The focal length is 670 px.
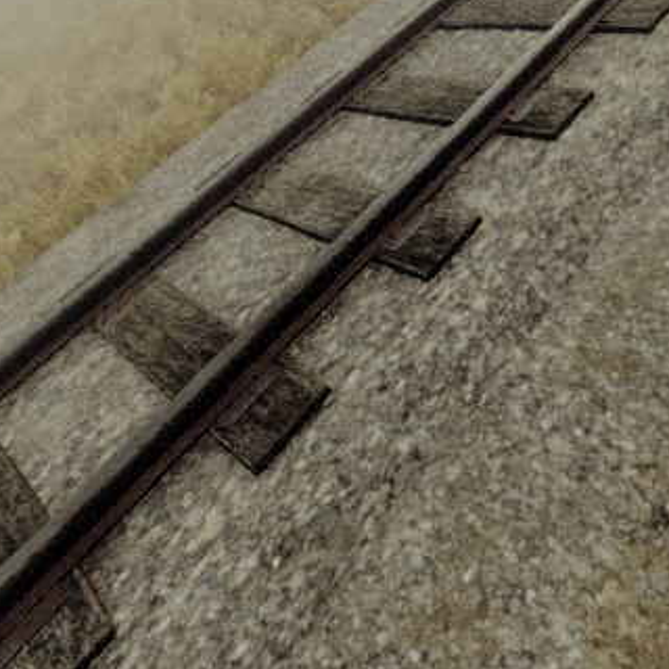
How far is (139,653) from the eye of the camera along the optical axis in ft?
9.38

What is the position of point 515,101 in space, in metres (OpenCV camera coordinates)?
(1.17, -1.51, 4.05)

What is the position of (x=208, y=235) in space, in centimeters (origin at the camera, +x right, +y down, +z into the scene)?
(-87, -72, 472)

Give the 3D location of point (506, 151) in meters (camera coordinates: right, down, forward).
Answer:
(1.06, -1.12, 3.87)

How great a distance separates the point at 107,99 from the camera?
8.76 meters

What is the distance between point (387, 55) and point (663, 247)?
309 cm

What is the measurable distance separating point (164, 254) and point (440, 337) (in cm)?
225

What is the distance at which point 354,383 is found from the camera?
3.23m

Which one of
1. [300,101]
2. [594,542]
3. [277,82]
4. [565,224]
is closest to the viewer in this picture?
[594,542]

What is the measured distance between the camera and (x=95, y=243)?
5713 mm

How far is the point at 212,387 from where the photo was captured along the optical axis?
11.0ft

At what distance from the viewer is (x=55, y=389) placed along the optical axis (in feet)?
14.0

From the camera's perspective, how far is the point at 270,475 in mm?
3113

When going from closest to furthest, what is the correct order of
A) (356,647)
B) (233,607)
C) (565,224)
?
1. (356,647)
2. (233,607)
3. (565,224)

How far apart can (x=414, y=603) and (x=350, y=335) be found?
50.1 inches

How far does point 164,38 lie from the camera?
9.88 metres

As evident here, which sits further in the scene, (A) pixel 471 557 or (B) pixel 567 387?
(B) pixel 567 387

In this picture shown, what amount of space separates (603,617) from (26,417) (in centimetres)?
326

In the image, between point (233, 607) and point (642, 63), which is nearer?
point (233, 607)

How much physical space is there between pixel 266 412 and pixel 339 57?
4.35m

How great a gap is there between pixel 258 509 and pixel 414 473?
67 cm

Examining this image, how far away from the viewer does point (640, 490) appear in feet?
8.25

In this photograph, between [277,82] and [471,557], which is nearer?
[471,557]
